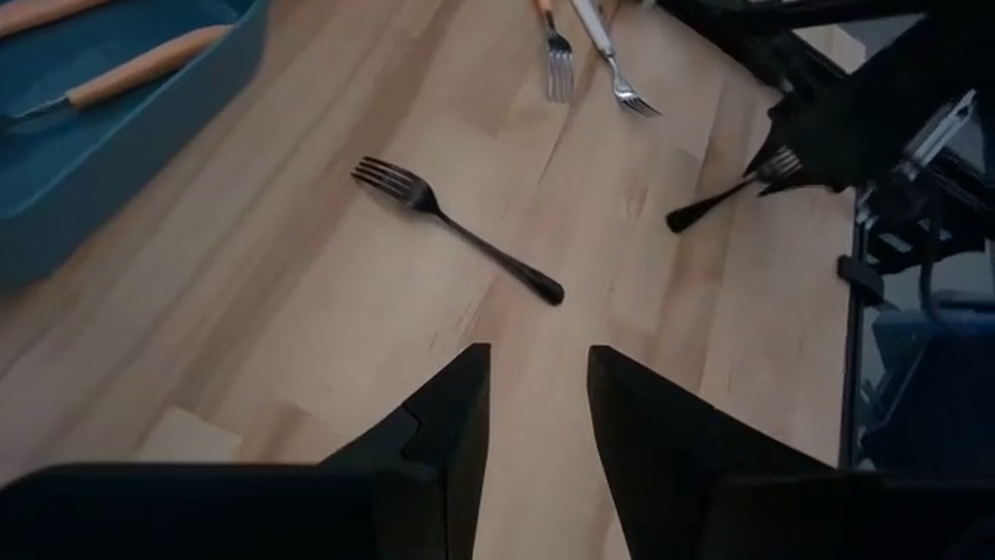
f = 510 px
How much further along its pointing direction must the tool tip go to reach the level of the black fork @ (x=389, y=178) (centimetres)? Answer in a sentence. The approach-axis offset between the TCP and the black fork @ (x=389, y=178) is 25.6 cm.
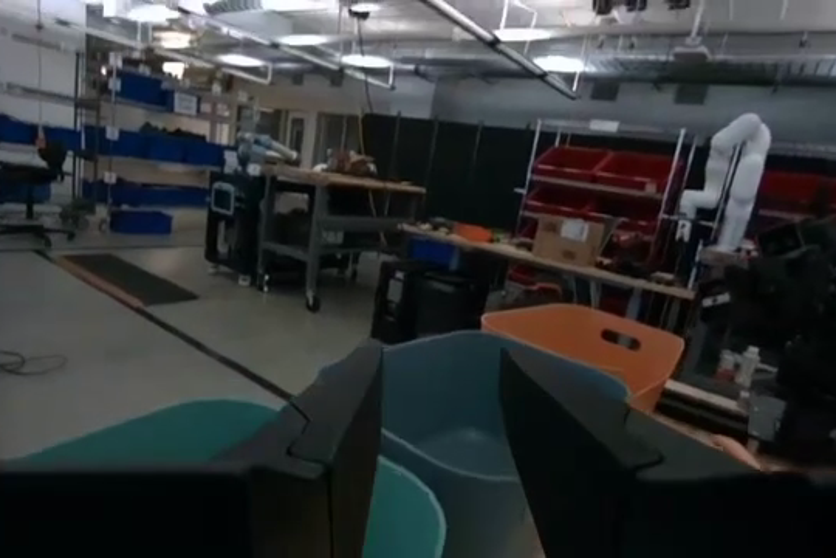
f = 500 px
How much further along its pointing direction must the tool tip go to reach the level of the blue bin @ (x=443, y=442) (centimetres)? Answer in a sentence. The approach-axis offset between the TCP and the blue bin @ (x=443, y=442) is 34.7 cm.
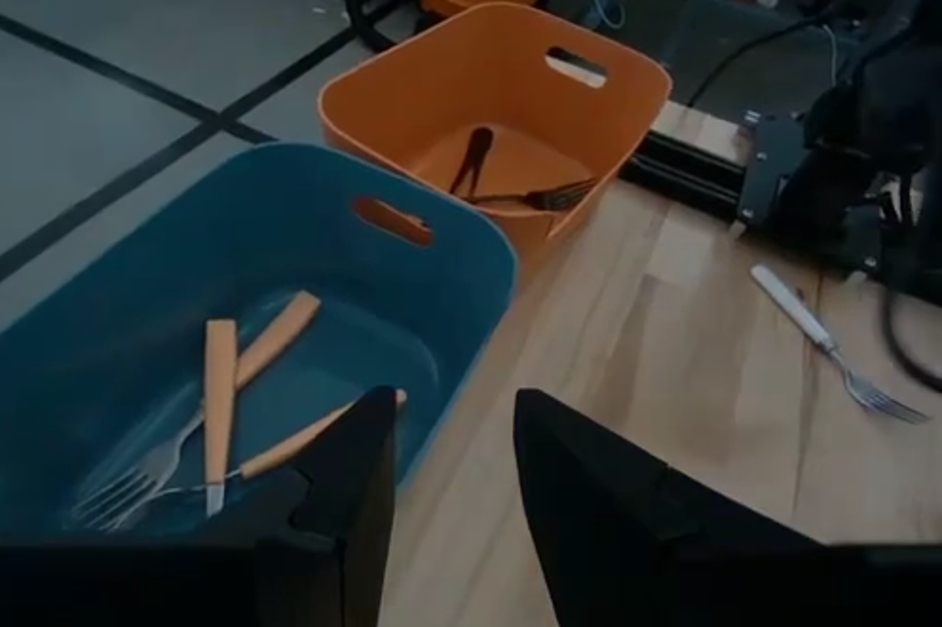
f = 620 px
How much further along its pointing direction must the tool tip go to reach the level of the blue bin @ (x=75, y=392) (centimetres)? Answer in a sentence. The approach-axis offset between the TCP and the blue bin @ (x=75, y=392) is 17.8 cm.
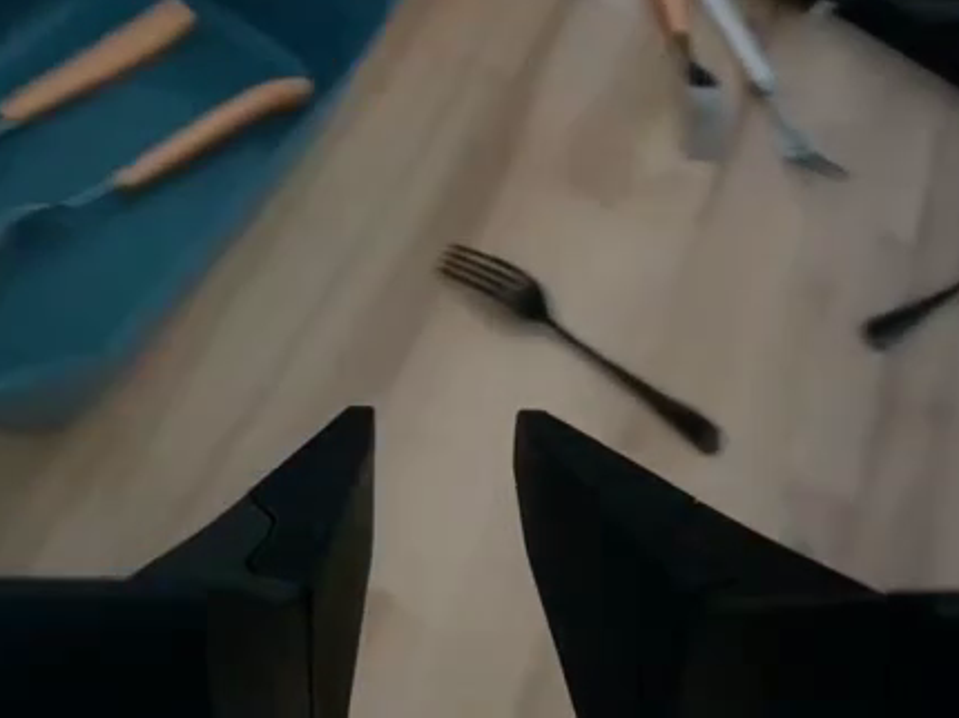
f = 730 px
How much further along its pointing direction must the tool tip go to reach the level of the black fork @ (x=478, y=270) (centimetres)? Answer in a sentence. The approach-axis offset between the TCP and the black fork @ (x=478, y=270) is 26.2 cm.
